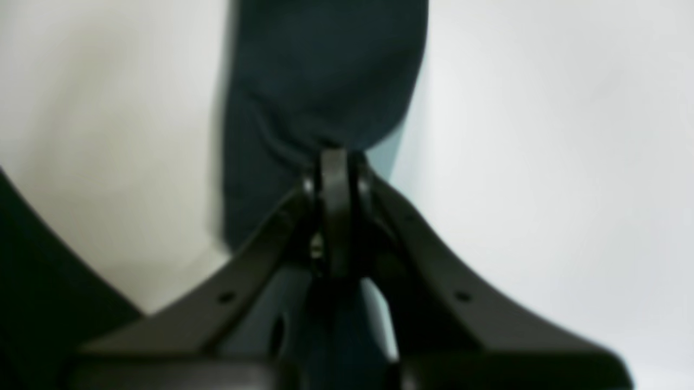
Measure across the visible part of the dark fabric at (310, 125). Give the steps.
Physical size ≈ 9.6 cm
Opposite edges: (224, 125), (396, 125)
Apparent size = 396 − 224 = 172 px
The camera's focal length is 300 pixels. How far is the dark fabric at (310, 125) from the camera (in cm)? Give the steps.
Distance from the camera = focal length × physical size ÷ apparent size = 300 × 9.6 ÷ 172 = 16.7 cm
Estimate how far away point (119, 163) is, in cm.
18.1
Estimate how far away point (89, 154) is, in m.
0.183
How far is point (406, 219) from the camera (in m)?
0.085
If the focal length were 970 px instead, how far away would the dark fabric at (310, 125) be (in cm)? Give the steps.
Distance from the camera = focal length × physical size ÷ apparent size = 970 × 9.6 ÷ 172 = 54.1 cm
